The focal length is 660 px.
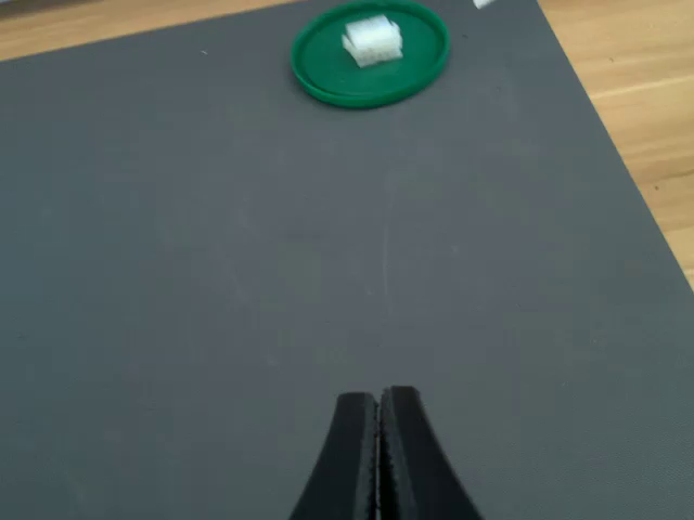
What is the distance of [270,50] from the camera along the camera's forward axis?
1.296ft

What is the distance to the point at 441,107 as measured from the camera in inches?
13.60

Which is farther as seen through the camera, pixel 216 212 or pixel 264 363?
pixel 216 212

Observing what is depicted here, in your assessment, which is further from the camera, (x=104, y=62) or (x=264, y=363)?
(x=104, y=62)

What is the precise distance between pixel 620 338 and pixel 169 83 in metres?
0.282

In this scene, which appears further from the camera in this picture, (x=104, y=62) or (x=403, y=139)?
(x=104, y=62)

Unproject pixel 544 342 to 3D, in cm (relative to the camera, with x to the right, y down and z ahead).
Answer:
(7.7, 3.2, 26.0)

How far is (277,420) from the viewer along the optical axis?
25.5 centimetres

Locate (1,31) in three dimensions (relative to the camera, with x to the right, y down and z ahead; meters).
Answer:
(-0.234, -0.155, 0.447)

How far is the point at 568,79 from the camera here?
34.6cm

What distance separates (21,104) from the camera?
1.296ft

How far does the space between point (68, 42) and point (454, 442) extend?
0.355 metres

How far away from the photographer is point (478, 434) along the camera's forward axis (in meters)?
0.242

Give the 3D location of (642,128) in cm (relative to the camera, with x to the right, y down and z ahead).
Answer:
(14.3, -6.5, 32.3)

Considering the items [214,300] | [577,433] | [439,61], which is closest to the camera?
[577,433]

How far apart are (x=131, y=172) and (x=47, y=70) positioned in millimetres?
121

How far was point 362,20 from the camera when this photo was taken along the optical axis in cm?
39.3

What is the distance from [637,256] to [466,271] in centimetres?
7.0

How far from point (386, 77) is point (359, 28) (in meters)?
0.031

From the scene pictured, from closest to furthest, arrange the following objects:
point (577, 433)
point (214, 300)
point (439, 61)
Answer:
point (577, 433)
point (214, 300)
point (439, 61)

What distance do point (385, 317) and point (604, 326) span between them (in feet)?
0.284

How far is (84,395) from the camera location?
27.3 centimetres

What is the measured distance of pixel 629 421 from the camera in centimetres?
23.8
